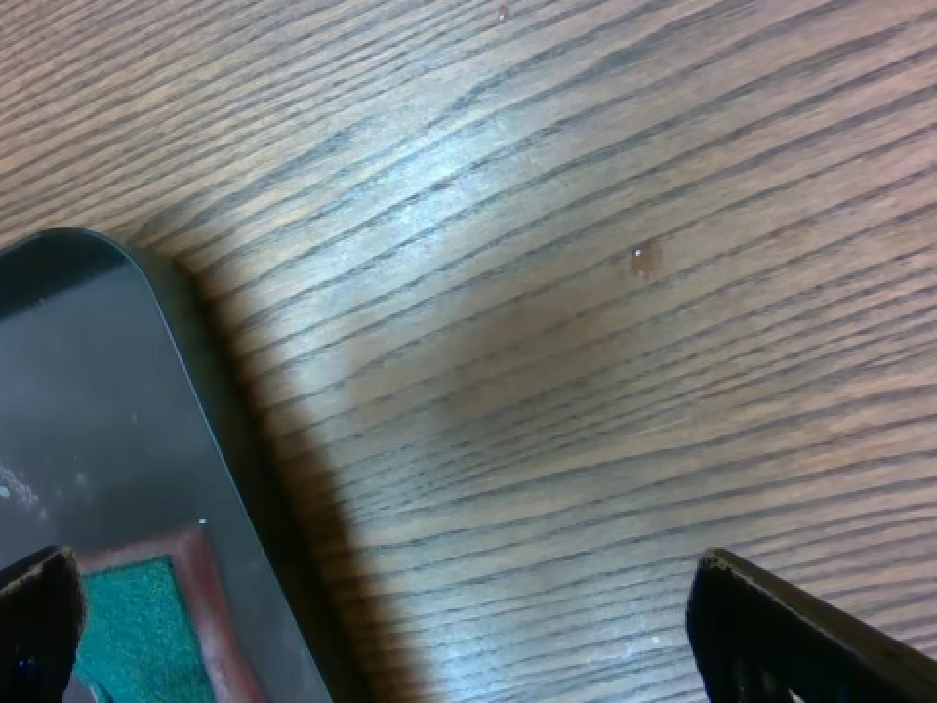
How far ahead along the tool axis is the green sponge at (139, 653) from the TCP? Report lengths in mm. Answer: 76 mm more.
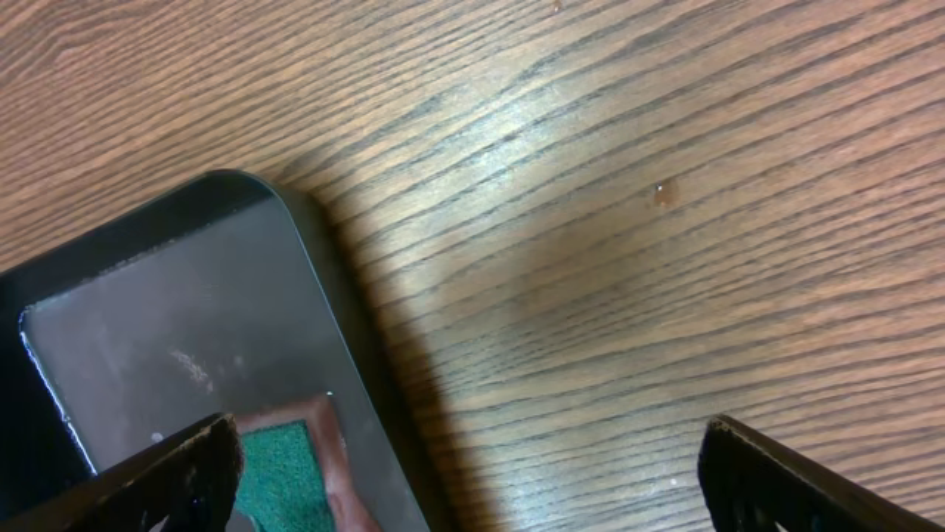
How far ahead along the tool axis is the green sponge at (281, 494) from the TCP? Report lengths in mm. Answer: 78 mm more.
